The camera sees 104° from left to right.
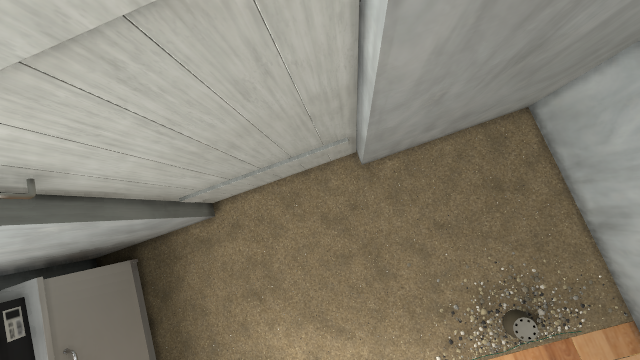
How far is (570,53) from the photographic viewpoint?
0.69 m

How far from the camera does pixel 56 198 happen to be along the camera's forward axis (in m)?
0.70

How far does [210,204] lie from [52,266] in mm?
828

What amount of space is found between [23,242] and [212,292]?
83.6 cm

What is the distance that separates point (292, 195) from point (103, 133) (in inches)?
38.13

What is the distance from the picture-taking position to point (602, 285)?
1.16m

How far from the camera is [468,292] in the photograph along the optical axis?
4.029 ft

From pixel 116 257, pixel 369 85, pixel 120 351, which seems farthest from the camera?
pixel 116 257

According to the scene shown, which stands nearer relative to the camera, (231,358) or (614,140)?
(614,140)

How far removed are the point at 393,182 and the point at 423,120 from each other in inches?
20.11

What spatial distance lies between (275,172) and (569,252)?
1432mm

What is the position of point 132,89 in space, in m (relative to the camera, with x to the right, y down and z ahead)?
(-0.300, -0.145, 0.404)

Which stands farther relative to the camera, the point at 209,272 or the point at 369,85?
the point at 209,272

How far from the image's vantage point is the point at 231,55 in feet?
1.32

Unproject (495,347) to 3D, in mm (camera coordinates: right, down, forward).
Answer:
(824, 786, 1183)

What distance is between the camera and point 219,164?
2.842 ft

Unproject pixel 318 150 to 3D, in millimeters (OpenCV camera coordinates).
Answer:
(-6, -123, 1051)

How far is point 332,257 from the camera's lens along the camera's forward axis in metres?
1.33

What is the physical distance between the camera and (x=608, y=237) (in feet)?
3.63

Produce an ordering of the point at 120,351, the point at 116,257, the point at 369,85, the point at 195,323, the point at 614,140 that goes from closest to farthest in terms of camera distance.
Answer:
the point at 369,85 < the point at 614,140 < the point at 120,351 < the point at 195,323 < the point at 116,257

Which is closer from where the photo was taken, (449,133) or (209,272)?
(449,133)

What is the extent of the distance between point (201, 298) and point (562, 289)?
1.81 meters

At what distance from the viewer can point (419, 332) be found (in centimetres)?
123.7
